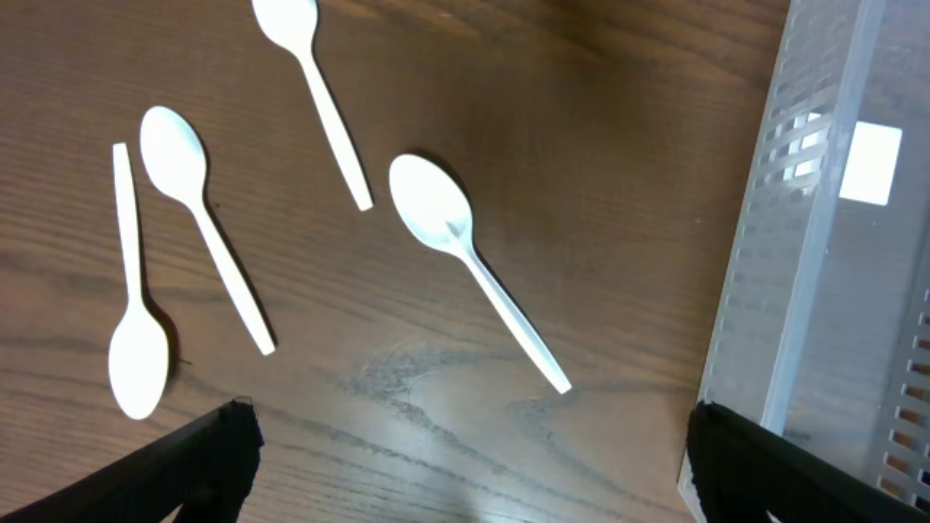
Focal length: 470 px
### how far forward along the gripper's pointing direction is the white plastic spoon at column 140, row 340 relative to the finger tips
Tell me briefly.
Close to 16.2 cm.

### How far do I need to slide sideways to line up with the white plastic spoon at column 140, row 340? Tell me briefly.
Should be 19.9 cm to the left.

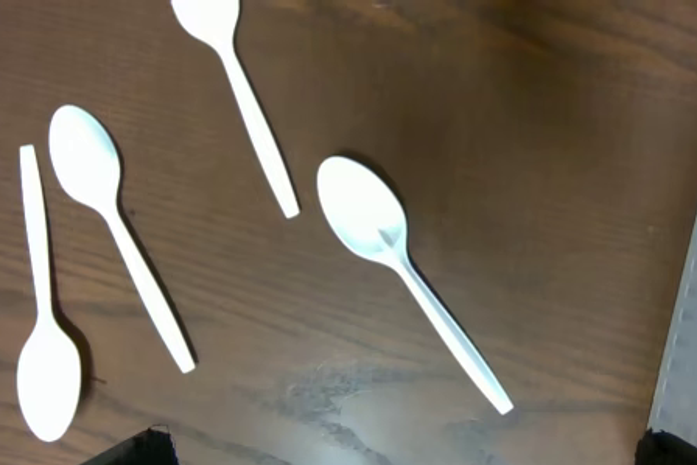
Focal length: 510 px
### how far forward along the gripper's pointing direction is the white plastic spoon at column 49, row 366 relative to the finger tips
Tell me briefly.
Close to 16.1 cm.

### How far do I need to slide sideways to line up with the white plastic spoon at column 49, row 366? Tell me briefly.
Should be 19.9 cm to the left.

